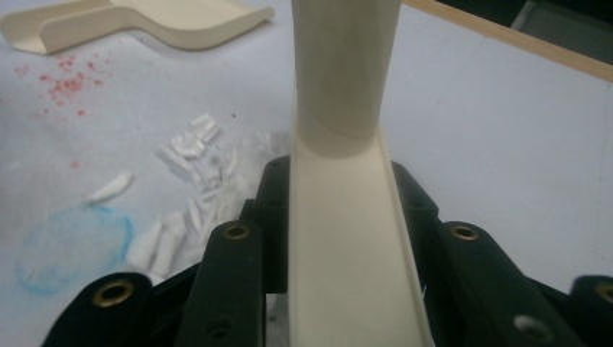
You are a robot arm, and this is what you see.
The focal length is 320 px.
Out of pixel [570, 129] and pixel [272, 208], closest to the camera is pixel [272, 208].
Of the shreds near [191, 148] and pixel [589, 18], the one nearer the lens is the shreds near [191, 148].
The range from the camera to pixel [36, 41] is 235 mm.
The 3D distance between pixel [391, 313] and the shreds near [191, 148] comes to 162 mm.
